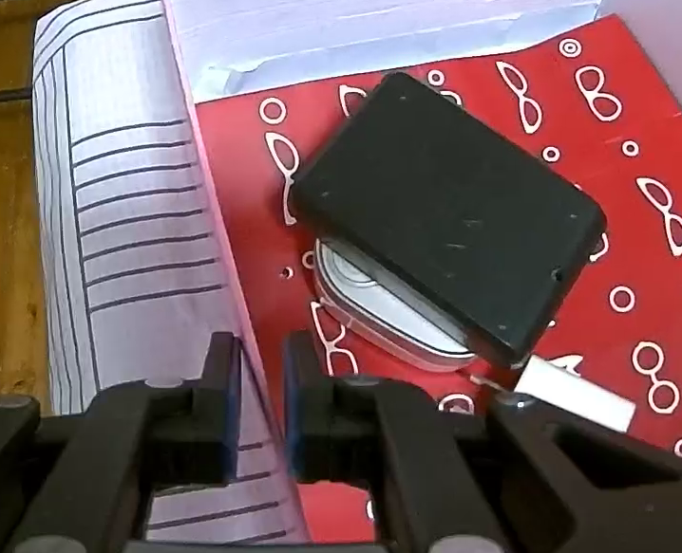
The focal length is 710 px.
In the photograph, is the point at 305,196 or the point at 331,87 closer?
the point at 305,196

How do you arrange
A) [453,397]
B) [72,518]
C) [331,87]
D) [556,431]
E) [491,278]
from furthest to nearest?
[331,87] > [453,397] > [491,278] > [556,431] > [72,518]

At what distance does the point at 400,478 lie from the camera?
0.077 meters

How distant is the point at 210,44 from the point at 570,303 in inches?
6.48

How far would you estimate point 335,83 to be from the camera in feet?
0.884

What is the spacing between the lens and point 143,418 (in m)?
0.088

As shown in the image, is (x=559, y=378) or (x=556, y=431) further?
(x=559, y=378)

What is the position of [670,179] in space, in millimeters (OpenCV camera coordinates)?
(135, -35, 265)

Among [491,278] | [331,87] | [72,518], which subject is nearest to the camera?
[72,518]

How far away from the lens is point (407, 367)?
0.788 feet

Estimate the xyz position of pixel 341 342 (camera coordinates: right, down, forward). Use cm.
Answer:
(0.0, 2.3, 24.3)

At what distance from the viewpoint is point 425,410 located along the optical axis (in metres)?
0.095

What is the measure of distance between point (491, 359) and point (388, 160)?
0.070m

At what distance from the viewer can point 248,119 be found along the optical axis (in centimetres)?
25.9

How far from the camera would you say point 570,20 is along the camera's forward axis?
0.295 m

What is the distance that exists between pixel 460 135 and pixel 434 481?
0.545 ft

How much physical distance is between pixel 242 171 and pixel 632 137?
0.160 metres

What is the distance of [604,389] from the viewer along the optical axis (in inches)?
9.43

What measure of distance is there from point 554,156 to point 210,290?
14.7cm

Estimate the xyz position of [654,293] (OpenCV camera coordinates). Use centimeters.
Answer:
(11.9, 0.9, 25.0)

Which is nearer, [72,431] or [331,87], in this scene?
[72,431]

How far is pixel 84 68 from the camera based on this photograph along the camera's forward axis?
28.8cm

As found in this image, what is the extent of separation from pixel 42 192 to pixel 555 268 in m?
0.211
